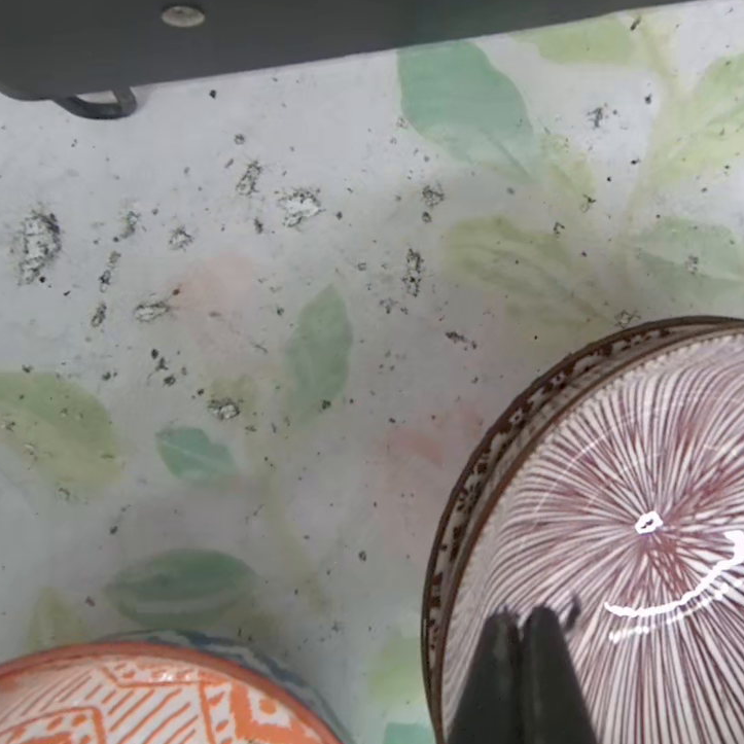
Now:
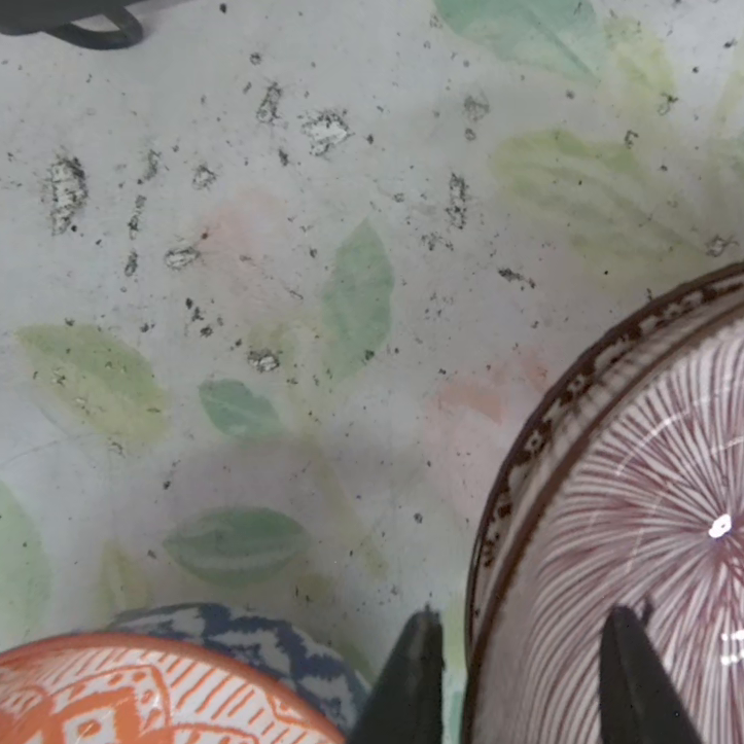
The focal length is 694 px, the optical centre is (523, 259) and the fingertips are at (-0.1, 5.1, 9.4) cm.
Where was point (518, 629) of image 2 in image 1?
[475, 597]
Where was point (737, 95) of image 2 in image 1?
[640, 201]
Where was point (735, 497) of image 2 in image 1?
[661, 501]
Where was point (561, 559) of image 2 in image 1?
[516, 527]
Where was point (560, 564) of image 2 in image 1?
[514, 531]
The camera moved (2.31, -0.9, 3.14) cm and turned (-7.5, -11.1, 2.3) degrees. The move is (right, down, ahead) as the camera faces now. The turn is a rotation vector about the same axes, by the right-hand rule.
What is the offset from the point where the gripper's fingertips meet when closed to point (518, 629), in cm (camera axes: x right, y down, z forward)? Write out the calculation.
Match in image 1: (475, 597)
Lens distortion: small
Corrected for the turn = (475, 597) rotated by (7.5, 11.1, -2.3) degrees = (620, 491)
Disparity in y = 491 - 629 = -138 px
Pixels from centre = 491 - 259 = 232 px
Depth = (focal length * move down - pixels from centre * move ahead) / disparity = (694 * (-0.9) - 232 * 3.14) / (-138) = (-624.6 - 728.48) / (-138) = -1353.08 / (-138) = 9.8 cm
Right of the camera ~ -0.1 cm
Down from the camera ~ 4.9 cm
Offset = (right, down, depth) - fingertips = (-0.1, 4.9, 9.8) - (-0.1, 5.1, 9.4) = (0.0, -0.2, 0.4) cm
If I closed now, would that point be between the fingertips? yes
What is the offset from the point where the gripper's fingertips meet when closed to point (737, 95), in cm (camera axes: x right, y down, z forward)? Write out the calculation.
Match in image 1: (640, 201)
Lens distortion: small
Corrected for the turn = (640, 201) rotated by (7.5, 11.1, -2.3) degrees = (784, 94)
Disparity in x = 784 - 737 = 47 px
Pixels from centre = 784 - 523 = 261 px
Depth = (focal length * move right - pixels from centre * move ahead) / disparity = (694 * 2.31 - 261 * 3.14) / 47 = (1603.14 - 819.54) / 47 = 783.6 / 47 = 16.7 cm
Right of the camera ~ 5.1 cm
Down from the camera ~ -3.7 cm
Offset = (right, down, depth) - fingertips = (5.1, -3.7, 16.7) - (-0.1, 5.1, 9.4) = (5.2, -8.8, 7.3) cm
If I closed now, would that point be between the fingertips? no
